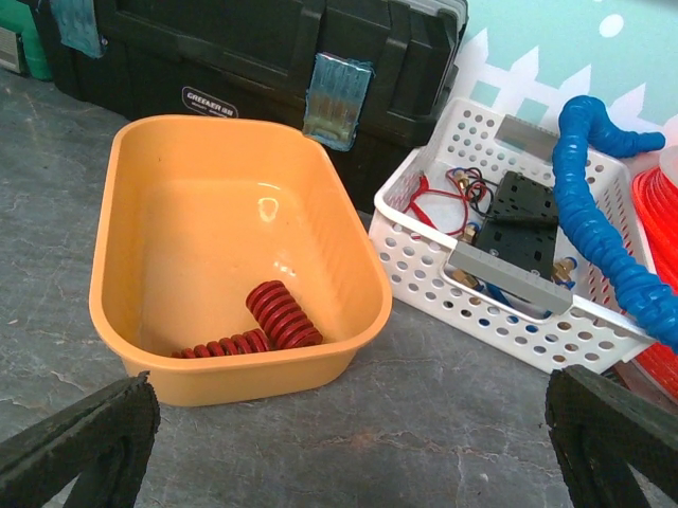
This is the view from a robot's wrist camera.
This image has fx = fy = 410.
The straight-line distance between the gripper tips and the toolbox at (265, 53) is 31.9 centimeters.
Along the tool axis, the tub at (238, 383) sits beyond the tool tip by 8.9 centimeters.
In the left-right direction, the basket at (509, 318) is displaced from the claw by 12.1 centimeters right.
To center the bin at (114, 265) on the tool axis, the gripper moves 13.1 centimeters left and 4.0 centimeters down.
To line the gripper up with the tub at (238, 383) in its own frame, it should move 5.3 centimeters left and 8.5 centimeters down.
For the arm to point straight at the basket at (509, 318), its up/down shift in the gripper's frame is 10.4 centimeters down.
